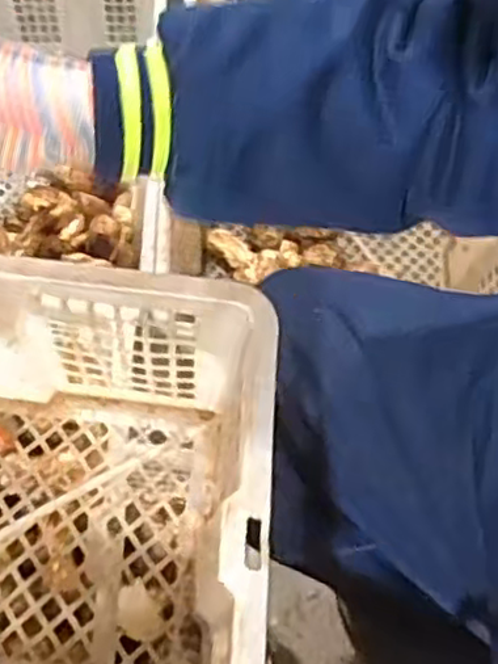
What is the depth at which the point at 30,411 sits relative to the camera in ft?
1.795

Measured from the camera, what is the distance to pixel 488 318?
50.2 centimetres

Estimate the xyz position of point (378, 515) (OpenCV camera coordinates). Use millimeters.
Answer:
(73, 102, 521)

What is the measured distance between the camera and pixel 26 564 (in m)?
0.508

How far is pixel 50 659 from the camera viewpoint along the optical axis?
490mm

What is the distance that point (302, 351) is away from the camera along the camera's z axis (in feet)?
1.719

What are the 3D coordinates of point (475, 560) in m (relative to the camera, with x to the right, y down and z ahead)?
(0.115, 0.113, 0.474)

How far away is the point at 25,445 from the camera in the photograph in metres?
0.542

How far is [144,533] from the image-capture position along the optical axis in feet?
1.719

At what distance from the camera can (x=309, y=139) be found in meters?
0.343

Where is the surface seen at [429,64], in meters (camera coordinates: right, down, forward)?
(0.074, -0.111, 0.332)

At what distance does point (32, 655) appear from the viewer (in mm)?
488
